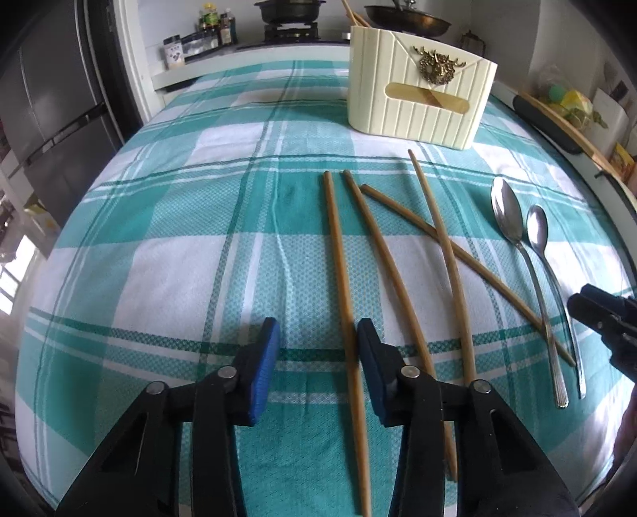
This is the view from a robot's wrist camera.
For this image, is the camera closer to the point at column 300, row 428 or not, when compared with the point at column 500, row 137?
A. Yes B. No
Answer: A.
Give me the direct distance from the cream holder @ column 418, row 92 to the checked cloth @ column 179, row 239.
A. 16.1 cm B. 42.9 cm C. 9.8 cm D. 26.2 cm
Answer: D.
In this picture, how far from the camera is the point at column 413, row 226?
A. 8.1 cm B. 16.7 cm
Answer: B.
What's the range from the camera to the checked cloth @ column 179, row 239?
A. 24.4 cm B. 10.7 cm C. 16.2 cm
Answer: C.
